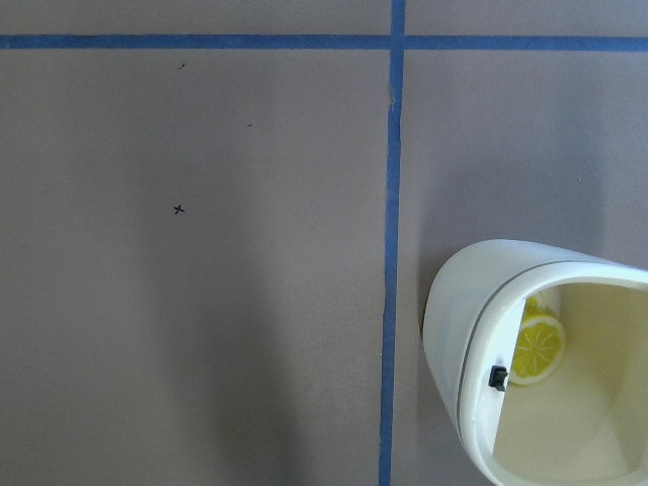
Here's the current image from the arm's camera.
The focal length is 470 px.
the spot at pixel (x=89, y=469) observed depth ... 0.397 m
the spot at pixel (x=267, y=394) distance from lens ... 0.389 m
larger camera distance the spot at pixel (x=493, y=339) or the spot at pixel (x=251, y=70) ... the spot at pixel (x=251, y=70)
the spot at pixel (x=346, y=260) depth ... 0.373 m
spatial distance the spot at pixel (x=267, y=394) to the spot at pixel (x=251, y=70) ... 0.258 m
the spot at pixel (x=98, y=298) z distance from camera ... 0.376 m
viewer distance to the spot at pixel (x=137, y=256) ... 0.371 m
